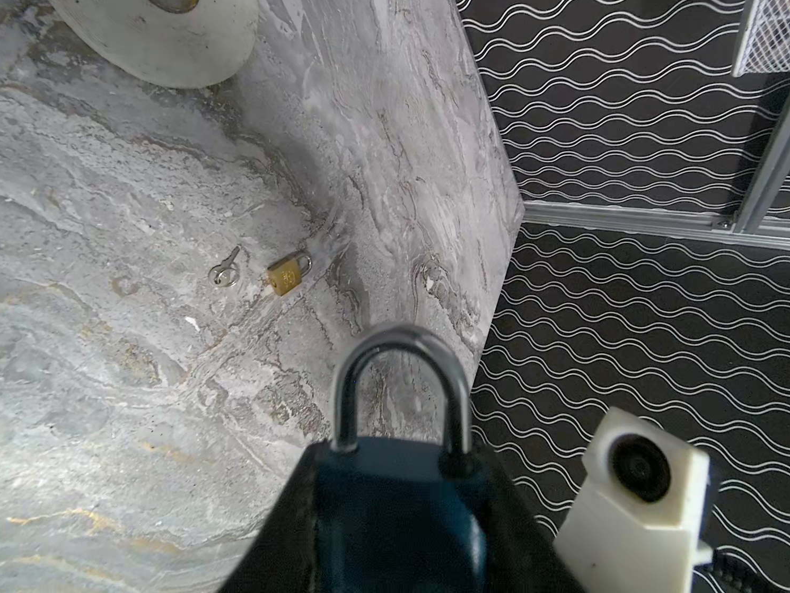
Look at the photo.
Once the photo is flipped left to right, which side of the frame holds the white tape roll, right or left?
Answer: Right
If the gripper closed right now aiming at the white tape roll, on which side of the white tape roll, from the camera's view, would the gripper close, left or right?
Answer: Right
